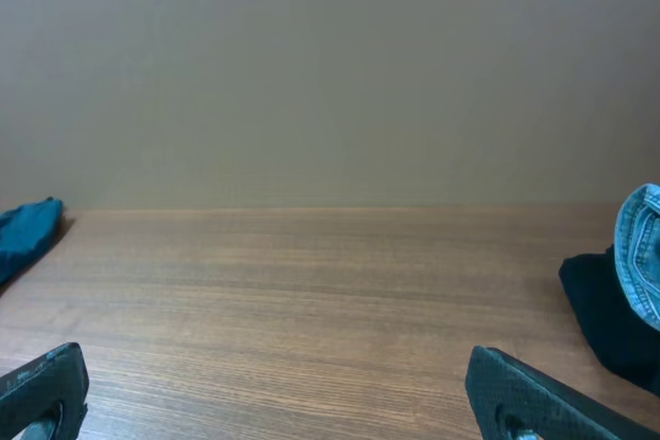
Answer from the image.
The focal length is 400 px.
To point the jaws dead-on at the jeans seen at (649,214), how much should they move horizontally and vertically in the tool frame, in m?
Right 0.261 m; down 0.043 m.
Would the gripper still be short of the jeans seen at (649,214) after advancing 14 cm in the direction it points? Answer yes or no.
Yes.
